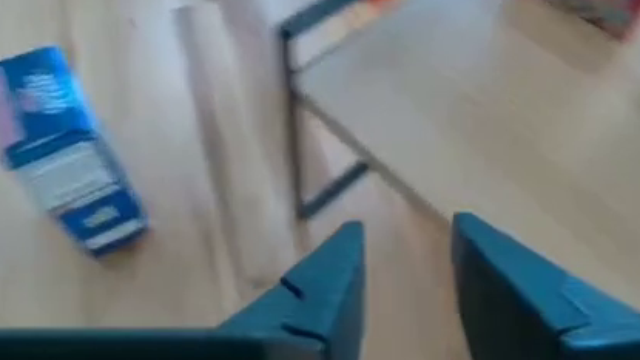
Which is nearest the camera out of the spot at pixel (207, 27) and the spot at pixel (107, 217)?
spot at pixel (107, 217)

Along the viewing direction, how far away is the spot at pixel (295, 209), in cm? No need to be exact.
37

Compared with the spot at pixel (576, 196), is the spot at pixel (0, 192) closer to the camera? Write 1 for yes and 0 for no.
0

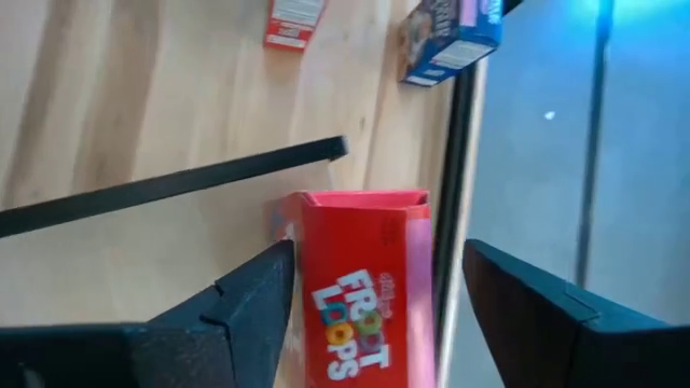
Which is nearest the camera out of the spot at pixel (446, 25) and the spot at pixel (356, 240)?
spot at pixel (356, 240)

Along the viewing direction, how far away is the spot at pixel (276, 327), in cm? No need to be exact.
8

Compared with the spot at pixel (638, 128), is the spot at pixel (406, 337) closer to the camera? Write 1 for yes and 0 for no.
1

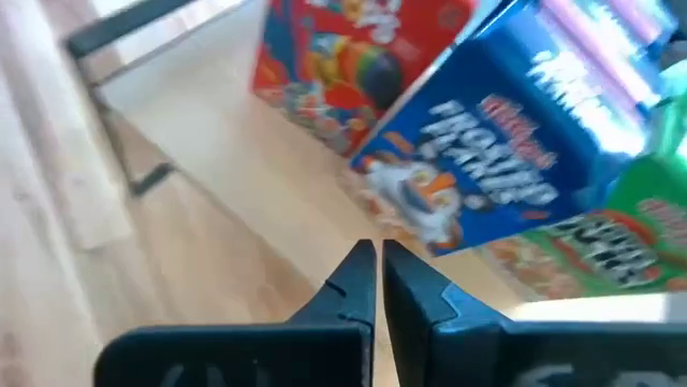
Which is nearest the camera out of the spot at pixel (627, 307) and the spot at pixel (318, 306)?
spot at pixel (318, 306)

Along the viewing direction, how far away is the spot at pixel (354, 190), in cm? No need to be exact.
21

Compared with the spot at pixel (68, 200), is the spot at pixel (316, 132) closer to the camera? Write 1 for yes and 0 for no.
1

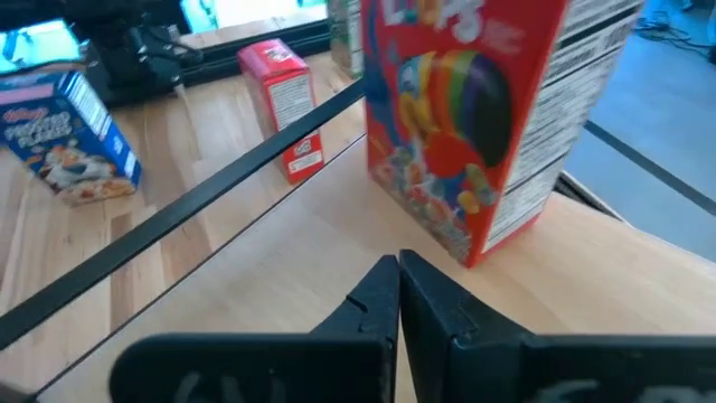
Which is nearest the camera out of the spot at pixel (460, 209) and the spot at pixel (360, 234)?
spot at pixel (460, 209)

Along the viewing direction, how far away is the spot at pixel (54, 359), in cm? No need to be exact.
28

Compared with the spot at pixel (436, 249), is the spot at pixel (620, 146) closer to the camera? Write 1 for yes and 0 for no.
0

